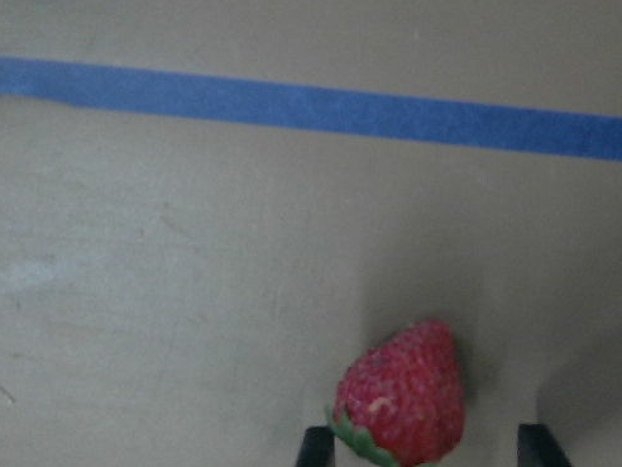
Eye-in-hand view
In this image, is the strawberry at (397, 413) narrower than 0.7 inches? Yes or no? No.
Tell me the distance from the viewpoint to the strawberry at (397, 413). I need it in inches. Around 5.2 inches.
